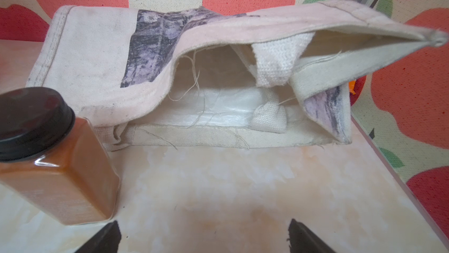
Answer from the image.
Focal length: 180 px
Operator: To aim the TCP right at the jar @ (41, 145), is that up or down in the image?
Robot: Up.
Operator: How far across, left or right, is the lid from the jaws?
Robot: Left: 9cm.
Operator: How far does the hand need to go straight ahead to be even with the jar @ (41, 145)?
Robot: 2cm.
Operator: How much left-right adjustment before the fingers are lined up with the jar @ (41, 145)?
Robot: Left: 9cm.
Operator: How far must the jaws travel forward to reach the level of the lid?
Robot: 2cm.
